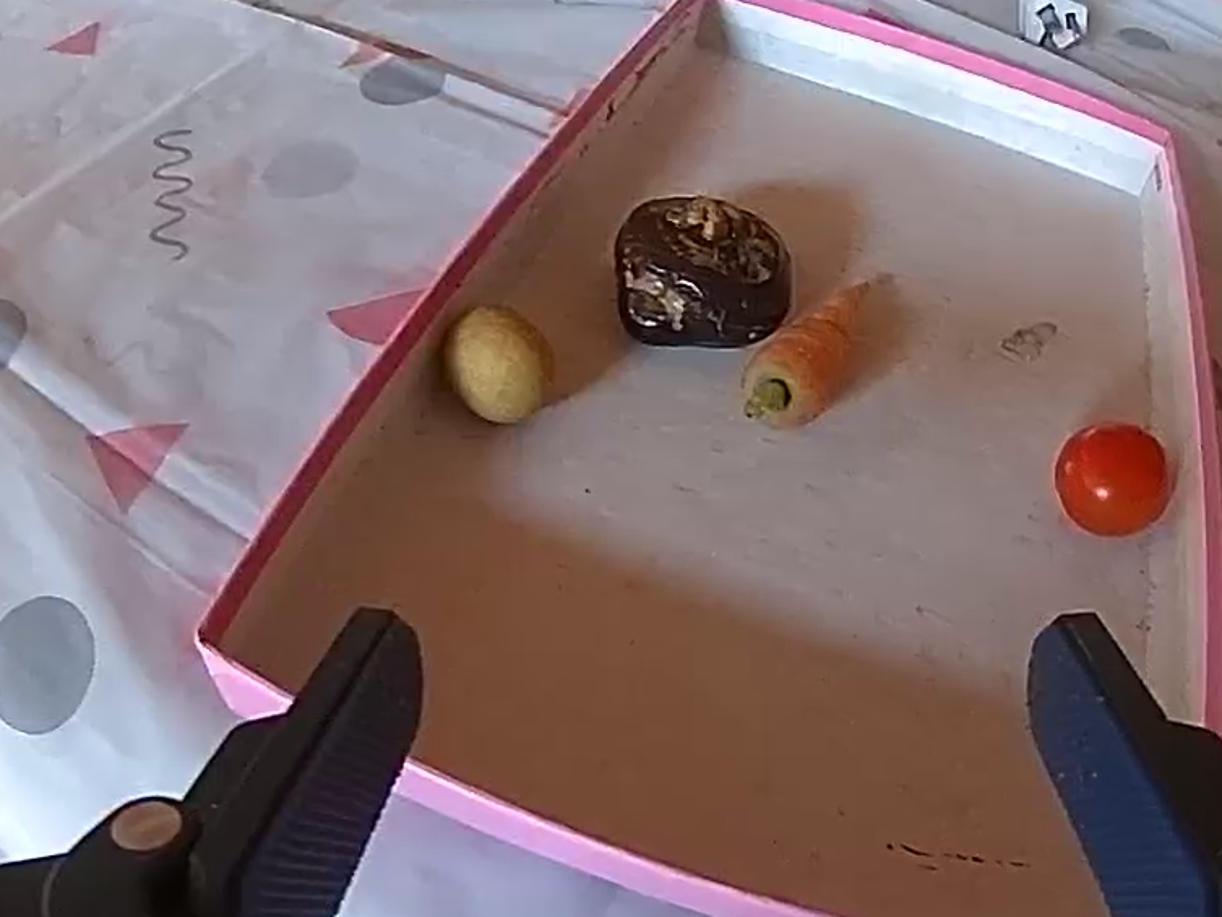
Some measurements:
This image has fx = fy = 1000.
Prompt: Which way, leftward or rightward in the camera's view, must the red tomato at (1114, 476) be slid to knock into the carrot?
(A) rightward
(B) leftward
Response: B

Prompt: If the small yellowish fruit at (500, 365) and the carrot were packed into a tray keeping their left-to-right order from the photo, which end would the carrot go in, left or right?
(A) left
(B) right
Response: B

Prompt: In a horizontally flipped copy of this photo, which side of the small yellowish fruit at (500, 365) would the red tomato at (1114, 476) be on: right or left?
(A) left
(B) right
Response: A

